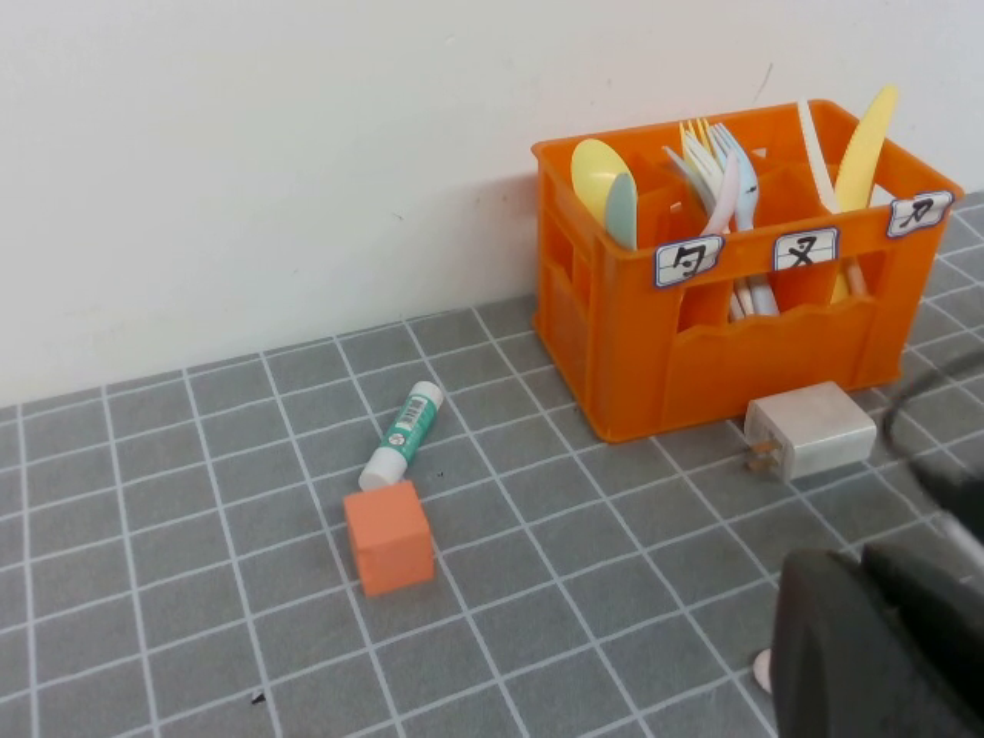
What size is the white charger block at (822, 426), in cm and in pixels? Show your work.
Physical span ~ 6.7 cm
Endpoints: (748, 448), (866, 414)
Span in pixels = sqrt((866 - 748)**2 + (448 - 414)**2) = 123 px
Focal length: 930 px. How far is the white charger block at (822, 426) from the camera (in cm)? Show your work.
Depth = focal length * physical span / span in pixels = 930 * 6.7 / 123 = 50.7 cm
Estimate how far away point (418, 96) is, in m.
0.571
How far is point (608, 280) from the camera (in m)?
0.487
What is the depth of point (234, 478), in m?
0.537
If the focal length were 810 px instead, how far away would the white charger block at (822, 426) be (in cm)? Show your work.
Depth = focal length * physical span / span in pixels = 810 * 6.7 / 123 = 44.1 cm
